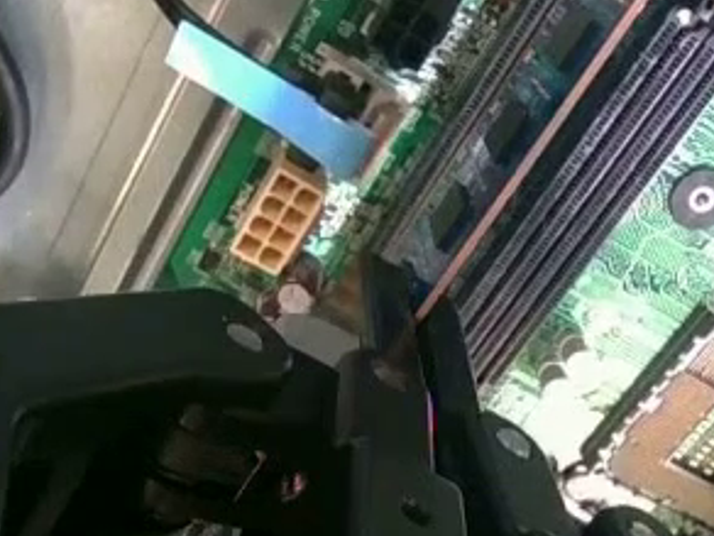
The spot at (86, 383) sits 89 millimetres from the camera.
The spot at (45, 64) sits 183 millimetres from the camera.
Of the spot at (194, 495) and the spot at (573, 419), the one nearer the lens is the spot at (194, 495).
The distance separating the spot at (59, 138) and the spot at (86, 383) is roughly 111 millimetres.
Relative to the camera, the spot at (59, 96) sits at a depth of 186 millimetres.
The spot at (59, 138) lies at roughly 189 millimetres from the camera.
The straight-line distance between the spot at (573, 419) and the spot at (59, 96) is 120 millimetres.
